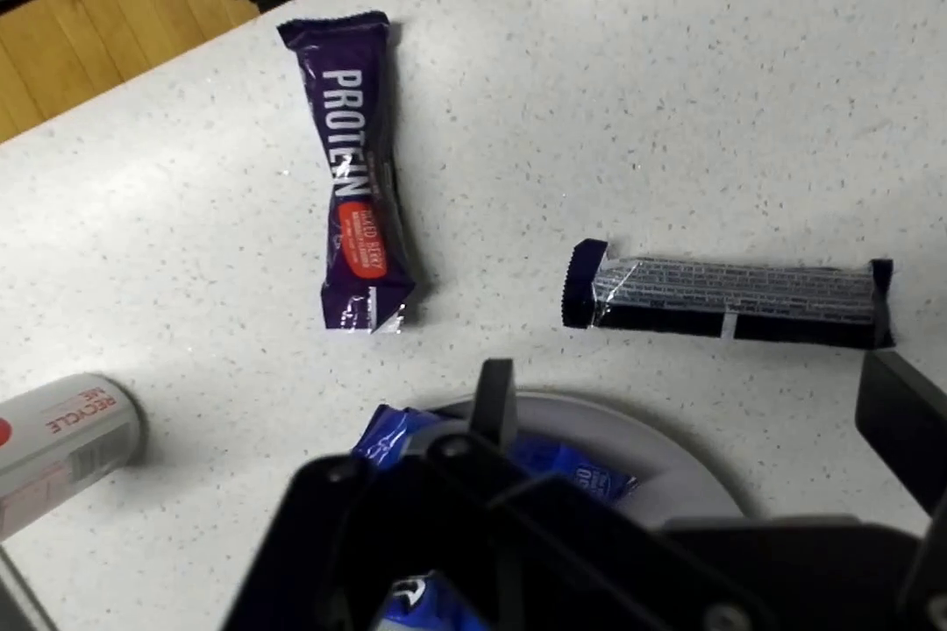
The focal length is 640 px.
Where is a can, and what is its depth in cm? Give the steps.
Position in the image: (67, 421)
Edges: (19, 396), (78, 490)
Apparent size = √((78 - 19)² + (490 - 396)²) = 111 px
Actual size ≈ 5.3 cm
Distance from the camera = focal length · actual size / apparent size = 640 · 5.3 / 111 = 30.6 cm
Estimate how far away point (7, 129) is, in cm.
121.5
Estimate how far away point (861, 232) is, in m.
0.31
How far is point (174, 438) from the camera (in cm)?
35.9
